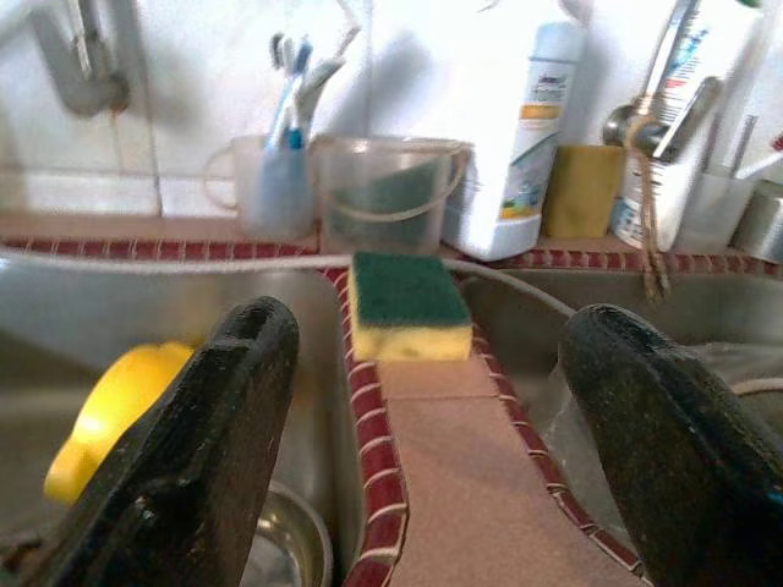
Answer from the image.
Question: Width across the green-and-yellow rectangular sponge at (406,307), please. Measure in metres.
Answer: 0.069 m

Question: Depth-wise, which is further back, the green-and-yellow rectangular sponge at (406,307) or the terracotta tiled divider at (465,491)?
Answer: the green-and-yellow rectangular sponge

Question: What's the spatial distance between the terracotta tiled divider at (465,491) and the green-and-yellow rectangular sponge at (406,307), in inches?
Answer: 4.5 in

